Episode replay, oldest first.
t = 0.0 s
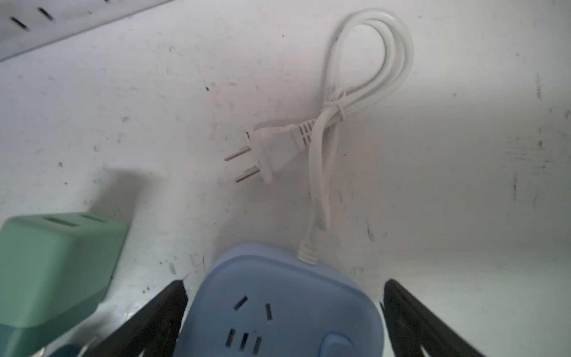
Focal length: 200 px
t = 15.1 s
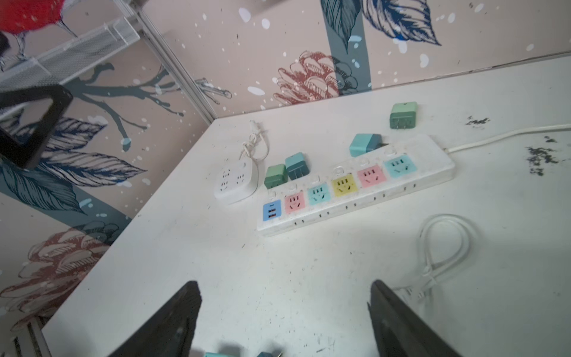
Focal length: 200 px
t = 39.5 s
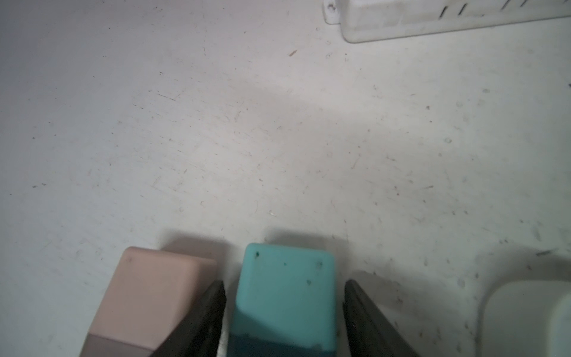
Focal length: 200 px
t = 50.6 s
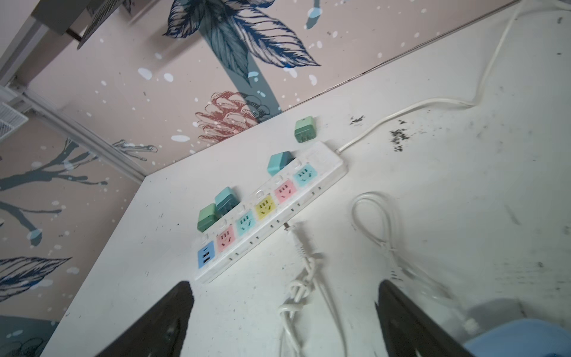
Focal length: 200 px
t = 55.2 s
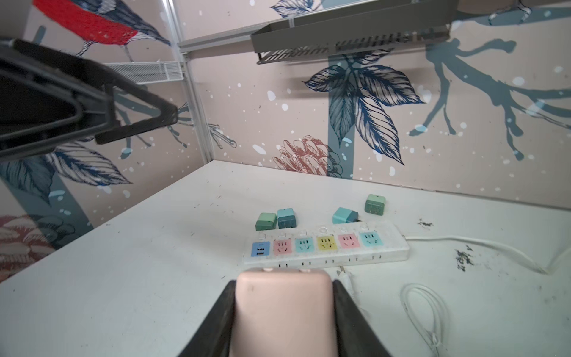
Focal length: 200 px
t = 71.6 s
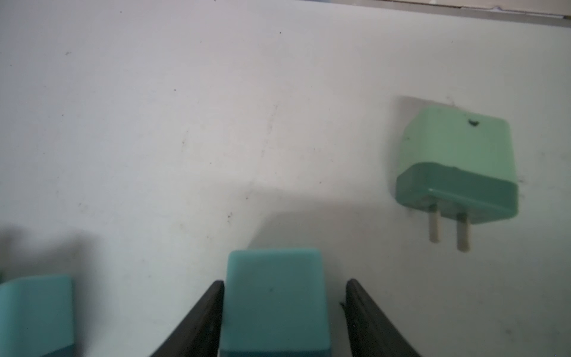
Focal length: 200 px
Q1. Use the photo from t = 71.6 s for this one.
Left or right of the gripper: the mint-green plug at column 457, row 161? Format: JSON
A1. {"result": "right"}

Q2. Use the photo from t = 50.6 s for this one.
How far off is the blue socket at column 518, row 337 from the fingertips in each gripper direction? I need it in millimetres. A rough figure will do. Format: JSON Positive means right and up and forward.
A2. {"right_mm": 170, "up_mm": -75, "forward_mm": 16}

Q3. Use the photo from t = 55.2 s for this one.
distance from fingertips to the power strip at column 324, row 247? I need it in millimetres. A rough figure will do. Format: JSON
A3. {"result_mm": 298}

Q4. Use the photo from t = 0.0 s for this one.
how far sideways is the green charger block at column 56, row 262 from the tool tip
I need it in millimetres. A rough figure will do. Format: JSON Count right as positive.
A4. {"right_mm": -89}

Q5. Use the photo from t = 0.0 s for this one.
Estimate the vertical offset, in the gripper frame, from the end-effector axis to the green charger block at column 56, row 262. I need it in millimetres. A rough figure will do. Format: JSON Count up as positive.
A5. {"up_mm": 23}

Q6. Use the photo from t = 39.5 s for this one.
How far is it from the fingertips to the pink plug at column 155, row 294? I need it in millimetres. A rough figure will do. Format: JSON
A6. {"result_mm": 55}

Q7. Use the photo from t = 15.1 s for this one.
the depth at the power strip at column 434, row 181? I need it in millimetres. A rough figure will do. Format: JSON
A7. {"result_mm": 279}

